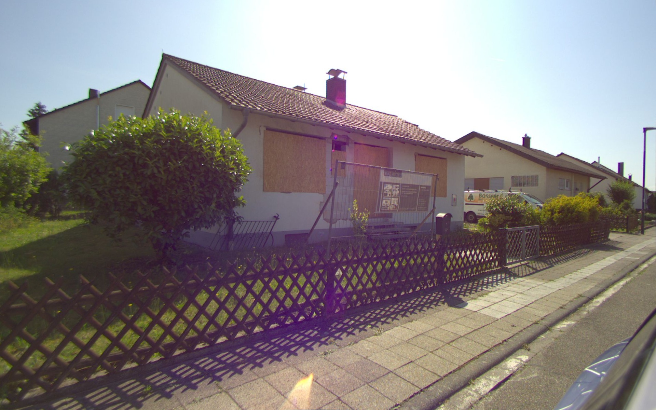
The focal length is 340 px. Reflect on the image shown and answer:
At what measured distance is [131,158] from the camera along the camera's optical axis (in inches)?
200

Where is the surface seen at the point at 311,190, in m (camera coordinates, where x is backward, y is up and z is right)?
(-9.93, 0.31, -0.36)

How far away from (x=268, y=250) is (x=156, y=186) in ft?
10.6

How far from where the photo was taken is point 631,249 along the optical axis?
35.4ft

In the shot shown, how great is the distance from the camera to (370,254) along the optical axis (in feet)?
24.8

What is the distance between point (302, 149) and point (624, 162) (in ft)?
226

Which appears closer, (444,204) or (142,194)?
(142,194)

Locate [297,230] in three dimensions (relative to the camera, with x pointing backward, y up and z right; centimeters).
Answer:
(-962, -79, -74)

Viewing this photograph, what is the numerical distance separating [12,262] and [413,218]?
11.5 meters

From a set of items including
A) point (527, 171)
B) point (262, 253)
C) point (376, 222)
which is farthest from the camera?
point (527, 171)

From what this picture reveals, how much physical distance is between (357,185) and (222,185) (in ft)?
21.6

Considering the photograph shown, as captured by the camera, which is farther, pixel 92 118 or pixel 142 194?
pixel 92 118

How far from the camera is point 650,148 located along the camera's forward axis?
1668cm

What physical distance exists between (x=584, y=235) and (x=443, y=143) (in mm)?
5667

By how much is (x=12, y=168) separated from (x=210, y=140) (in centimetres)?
405

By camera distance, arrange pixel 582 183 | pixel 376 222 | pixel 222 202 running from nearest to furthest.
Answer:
pixel 222 202, pixel 376 222, pixel 582 183

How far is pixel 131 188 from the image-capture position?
4879 mm

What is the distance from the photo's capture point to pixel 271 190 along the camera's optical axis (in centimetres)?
904

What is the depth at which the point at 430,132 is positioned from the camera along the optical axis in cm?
1636

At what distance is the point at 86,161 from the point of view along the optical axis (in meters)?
5.01

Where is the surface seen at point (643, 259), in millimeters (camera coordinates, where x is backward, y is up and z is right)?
(-8976, -1488, 8476)

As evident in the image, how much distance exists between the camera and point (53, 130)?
78.0 ft

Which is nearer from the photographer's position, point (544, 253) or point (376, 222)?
point (544, 253)
